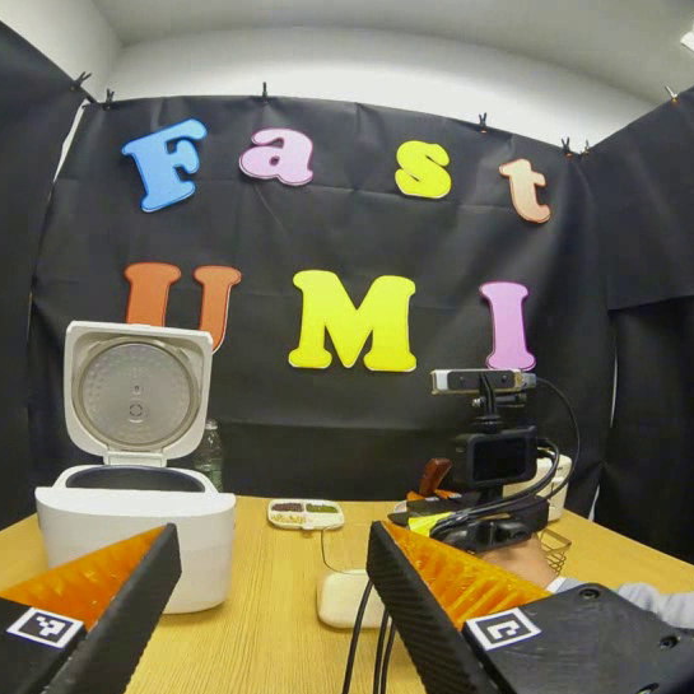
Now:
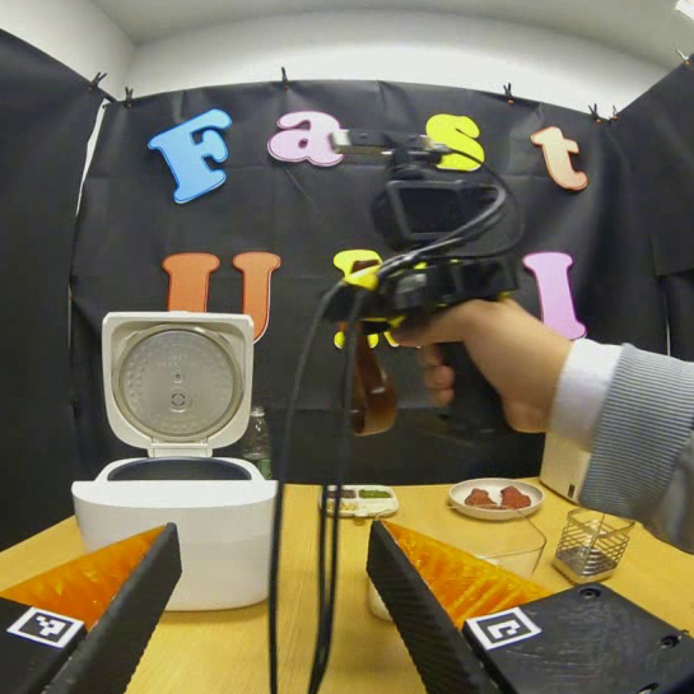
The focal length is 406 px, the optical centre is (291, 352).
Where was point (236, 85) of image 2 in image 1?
[216, 97]
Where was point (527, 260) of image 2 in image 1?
[484, 289]
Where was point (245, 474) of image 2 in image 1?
[198, 485]
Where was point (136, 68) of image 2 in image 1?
[120, 70]
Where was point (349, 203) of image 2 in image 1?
[313, 223]
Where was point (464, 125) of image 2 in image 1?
[434, 153]
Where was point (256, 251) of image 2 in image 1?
[218, 265]
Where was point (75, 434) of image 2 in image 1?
[29, 437]
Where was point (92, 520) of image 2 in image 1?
[55, 524]
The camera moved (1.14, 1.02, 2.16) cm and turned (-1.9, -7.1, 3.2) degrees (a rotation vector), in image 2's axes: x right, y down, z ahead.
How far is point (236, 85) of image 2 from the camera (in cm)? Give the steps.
Match in image 1: (216, 97)
Lens distortion: too large to triangulate
Estimated depth ≈ 103.8 cm
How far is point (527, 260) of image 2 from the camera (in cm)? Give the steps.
Match in image 1: (484, 289)
Lens distortion: too large to triangulate
Estimated depth ≈ 93.3 cm
